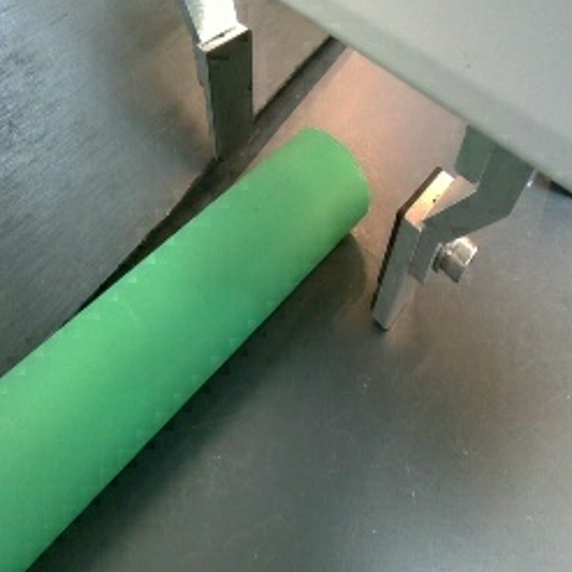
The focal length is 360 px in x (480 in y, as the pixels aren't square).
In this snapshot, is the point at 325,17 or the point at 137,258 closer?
the point at 325,17

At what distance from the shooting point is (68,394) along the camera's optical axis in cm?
9.6

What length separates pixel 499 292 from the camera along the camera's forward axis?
13.4 cm

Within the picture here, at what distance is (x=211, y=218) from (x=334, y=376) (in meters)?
0.06

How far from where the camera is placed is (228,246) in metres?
0.12

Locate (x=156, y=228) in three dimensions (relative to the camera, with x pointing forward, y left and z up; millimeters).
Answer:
(156, 56, 19)

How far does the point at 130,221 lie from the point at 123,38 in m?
0.07

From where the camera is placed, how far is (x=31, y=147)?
13.6 centimetres

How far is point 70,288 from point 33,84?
0.207ft

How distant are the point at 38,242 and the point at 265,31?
14.6 cm

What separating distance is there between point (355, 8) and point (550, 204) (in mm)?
131

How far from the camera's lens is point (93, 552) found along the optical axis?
0.333 ft

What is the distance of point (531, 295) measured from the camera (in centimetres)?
13.2

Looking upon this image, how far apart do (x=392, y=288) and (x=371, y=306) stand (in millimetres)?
10

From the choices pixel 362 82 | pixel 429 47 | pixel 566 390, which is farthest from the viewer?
pixel 362 82

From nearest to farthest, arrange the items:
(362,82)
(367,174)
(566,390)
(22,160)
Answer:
(566,390) → (22,160) → (367,174) → (362,82)

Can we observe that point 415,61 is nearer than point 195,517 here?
Yes

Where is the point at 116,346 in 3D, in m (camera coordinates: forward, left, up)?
(0.103, 0.049, -0.013)

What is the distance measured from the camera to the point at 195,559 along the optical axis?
0.10 metres

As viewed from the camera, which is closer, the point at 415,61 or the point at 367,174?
the point at 415,61

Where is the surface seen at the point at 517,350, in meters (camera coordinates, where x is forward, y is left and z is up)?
(0.121, -0.077, -0.016)

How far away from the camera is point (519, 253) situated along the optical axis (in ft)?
0.47

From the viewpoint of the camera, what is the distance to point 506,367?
0.12 meters
